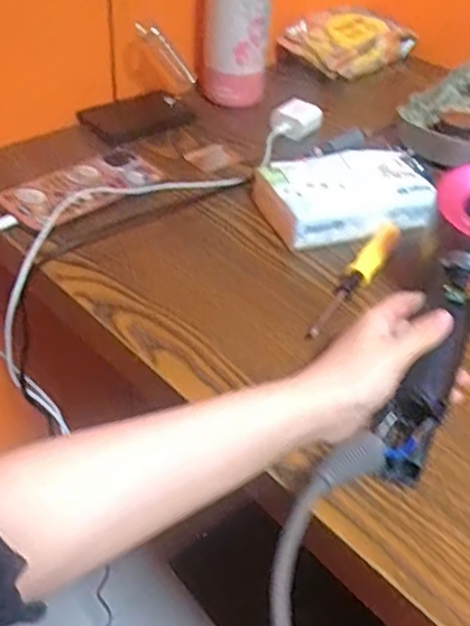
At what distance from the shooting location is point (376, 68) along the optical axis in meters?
0.795

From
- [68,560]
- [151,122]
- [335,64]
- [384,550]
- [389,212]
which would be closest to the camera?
[68,560]

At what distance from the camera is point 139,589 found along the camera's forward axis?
1.053 metres

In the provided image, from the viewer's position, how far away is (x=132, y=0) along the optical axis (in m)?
0.610

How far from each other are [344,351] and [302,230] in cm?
15.6

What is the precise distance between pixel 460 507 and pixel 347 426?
0.081 metres

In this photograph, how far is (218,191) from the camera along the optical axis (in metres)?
0.575

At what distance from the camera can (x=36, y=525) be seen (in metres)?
0.296

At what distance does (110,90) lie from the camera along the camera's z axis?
25.52 inches

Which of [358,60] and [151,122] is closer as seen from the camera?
[151,122]

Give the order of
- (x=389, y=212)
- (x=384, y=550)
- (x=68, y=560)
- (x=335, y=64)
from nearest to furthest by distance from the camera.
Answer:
(x=68, y=560)
(x=384, y=550)
(x=389, y=212)
(x=335, y=64)

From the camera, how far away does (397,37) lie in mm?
788

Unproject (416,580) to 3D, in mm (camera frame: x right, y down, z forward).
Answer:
(98, 143, 341)

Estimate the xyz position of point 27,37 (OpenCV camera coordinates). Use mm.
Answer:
(-154, -205, 462)

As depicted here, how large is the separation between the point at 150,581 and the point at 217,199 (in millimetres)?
743

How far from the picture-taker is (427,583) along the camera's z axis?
13.37 inches

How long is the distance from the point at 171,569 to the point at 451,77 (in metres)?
0.866

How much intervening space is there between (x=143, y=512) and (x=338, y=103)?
2.010 ft

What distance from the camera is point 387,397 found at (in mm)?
375

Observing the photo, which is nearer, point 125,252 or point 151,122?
point 125,252

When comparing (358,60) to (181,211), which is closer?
(181,211)

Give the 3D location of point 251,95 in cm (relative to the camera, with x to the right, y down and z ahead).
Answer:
(1.9, -24.3, 68.9)

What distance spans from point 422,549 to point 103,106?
527 mm
